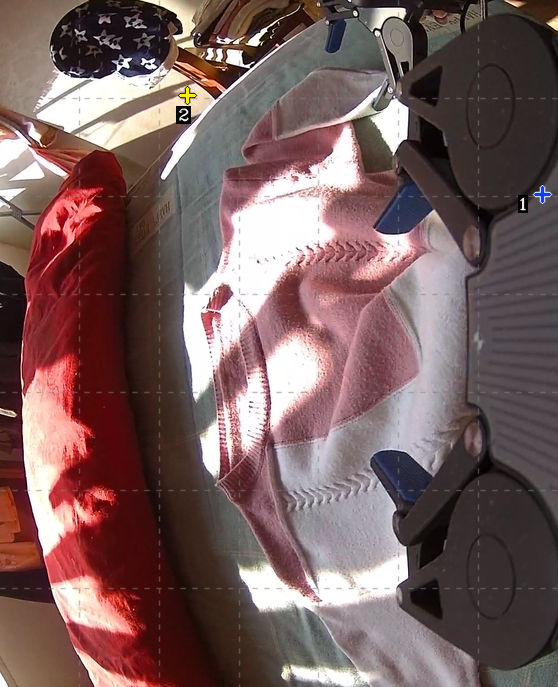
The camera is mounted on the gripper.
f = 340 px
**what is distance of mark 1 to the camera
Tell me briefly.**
About 0.037 m from the camera.

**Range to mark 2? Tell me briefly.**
Approximately 1.255 m.

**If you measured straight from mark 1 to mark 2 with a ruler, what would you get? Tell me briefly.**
~1.762 m

